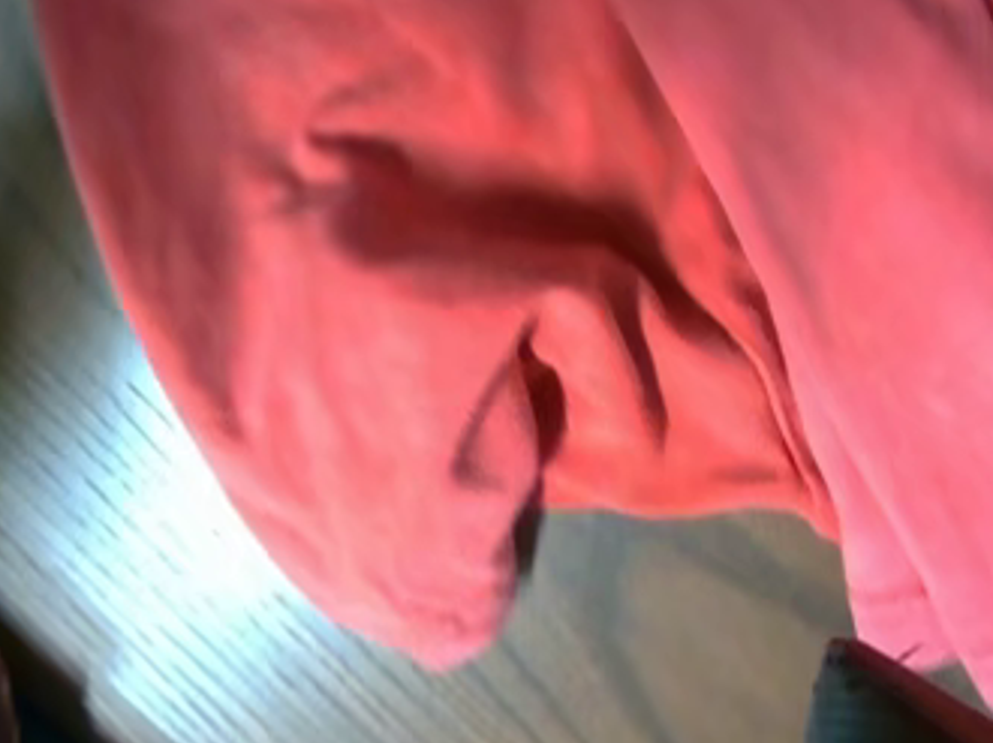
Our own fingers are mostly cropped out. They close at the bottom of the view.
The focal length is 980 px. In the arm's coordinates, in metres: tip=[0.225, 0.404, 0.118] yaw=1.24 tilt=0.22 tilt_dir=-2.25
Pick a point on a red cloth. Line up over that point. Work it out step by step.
Red cloth: at (684, 169)
Going straight down, the gripper lands at: (518, 352)
Error right in the picture: about 0.029 m
Error up in the picture: about 0.035 m
Picture right, in the arm's axes = (cos(yaw), sin(yaw)) = (cos(1.24), sin(1.24)) = (0.325, 0.946)
Picture up, in the arm's axes = (-sin(yaw), cos(yaw)) = (-0.946, 0.325)
Move = error right * picture right + error up * picture up = 0.029 * (0.325, 0.946) + 0.035 * (-0.946, 0.325) = (-0.024, 0.039) m
Target = tip + move = (0.225, 0.404) + (-0.024, 0.039) = (0.201, 0.443) m
Distance to move = sqrt((-0.024)^2 + 0.039^2) = 0.046 m
Lined up to begin with (within 0.02 m)? 0.046 >= 0.02, so no
